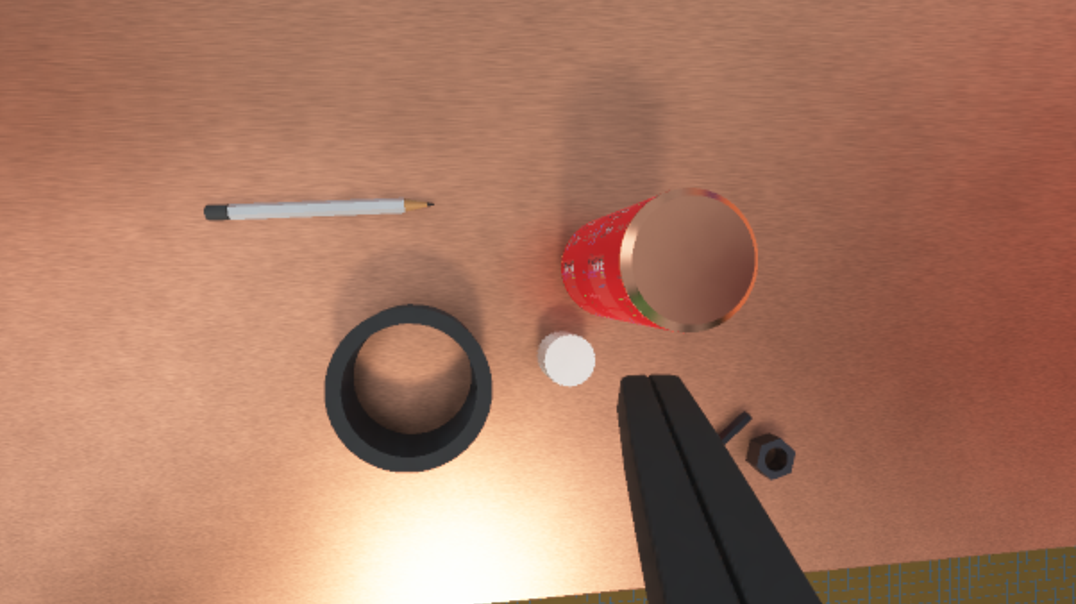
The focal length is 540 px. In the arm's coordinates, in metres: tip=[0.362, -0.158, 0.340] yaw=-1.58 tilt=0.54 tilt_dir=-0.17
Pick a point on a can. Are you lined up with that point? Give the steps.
Can: pixel (664, 261)
Spot straight below the gripper: (504, 317)
Offset right in the picture ≈ 0.056 m
Offset up in the picture ≈ 0.032 m
Picture right, in the arm's axes = (cos(yaw), sin(yaw)) = (cos(-1.58), sin(-1.58)) = (-0.009, -1.000)
Picture up, in the arm's axes = (-sin(yaw), cos(yaw)) = (1.000, -0.009)
Move = offset right * picture right + offset up * picture up = 0.056 * (-0.009, -1.000) + 0.032 * (1.000, -0.009) = (0.031, -0.056) m
New position = tip + move = (0.362, -0.158) + (0.031, -0.056) = (0.393, -0.214) m
Length of the move = sqrt(0.031^2 + (-0.056)^2) = 0.064 m
Lined up (within 0.02 m)? 0.064 >= 0.02, so no
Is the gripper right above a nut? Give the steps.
Nut: pixel (776, 463)
Spot straight below the gripper: (504, 317)
Offset right in the picture ≈ 0.187 m
Offset up in the picture ≈ -0.106 m
Picture right, in the arm's axes = (cos(yaw), sin(yaw)) = (cos(-1.58), sin(-1.58)) = (-0.009, -1.000)
Picture up, in the arm's axes = (-sin(yaw), cos(yaw)) = (1.000, -0.009)
Move = offset right * picture right + offset up * picture up = 0.187 * (-0.009, -1.000) + (-0.106) * (1.000, -0.009) = (-0.108, -0.186) m
New position = tip + move = (0.362, -0.158) + (-0.108, -0.186) = (0.254, -0.344) m
Length of the move = sqrt((-0.108)^2 + (-0.186)^2) = 0.215 m
Lined up (within 0.02 m)? 0.215 >= 0.02, so no
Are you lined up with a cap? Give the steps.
Cap: pixel (565, 358)
Spot straight below the gripper: (504, 317)
Offset right in the picture ≈ 0.034 m
Offset up in the picture ≈ -0.025 m
Picture right, in the arm's axes = (cos(yaw), sin(yaw)) = (cos(-1.58), sin(-1.58)) = (-0.009, -1.000)
Picture up, in the arm's axes = (-sin(yaw), cos(yaw)) = (1.000, -0.009)
Move = offset right * picture right + offset up * picture up = 0.034 * (-0.009, -1.000) + (-0.025) * (1.000, -0.009) = (-0.025, -0.034) m
New position = tip + move = (0.362, -0.158) + (-0.025, -0.034) = (0.337, -0.192) m
Length of the move = sqrt((-0.025)^2 + (-0.034)^2) = 0.042 m
Lined up (within 0.02 m)? 0.042 >= 0.02, so no
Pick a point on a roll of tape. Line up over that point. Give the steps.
Roll of tape: pixel (399, 444)
Spot straight below the gripper: (504, 317)
Offset right in the picture ≈ -0.069 m
Offset up in the picture ≈ -0.074 m
Picture right, in the arm's axes = (cos(yaw), sin(yaw)) = (cos(-1.58), sin(-1.58)) = (-0.009, -1.000)
Picture up, in the arm's axes = (-sin(yaw), cos(yaw)) = (1.000, -0.009)
Move = offset right * picture right + offset up * picture up = -0.069 * (-0.009, -1.000) + (-0.074) * (1.000, -0.009) = (-0.073, 0.070) m
New position = tip + move = (0.362, -0.158) + (-0.073, 0.070) = (0.289, -0.088) m
Length of the move = sqrt((-0.073)^2 + 0.070^2) = 0.101 m
Already lined up (within 0.02 m)? 0.101 >= 0.02, so no
